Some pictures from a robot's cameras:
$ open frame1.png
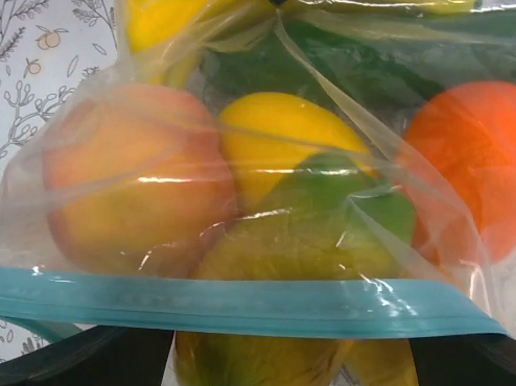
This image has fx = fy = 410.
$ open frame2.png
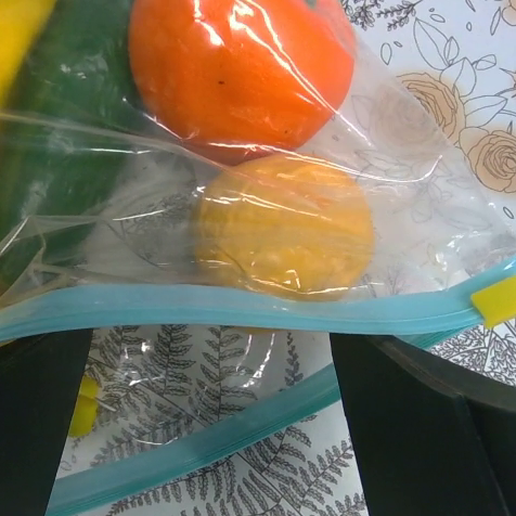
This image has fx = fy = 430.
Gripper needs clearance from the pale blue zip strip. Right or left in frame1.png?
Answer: left
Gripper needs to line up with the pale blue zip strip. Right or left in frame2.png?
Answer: left
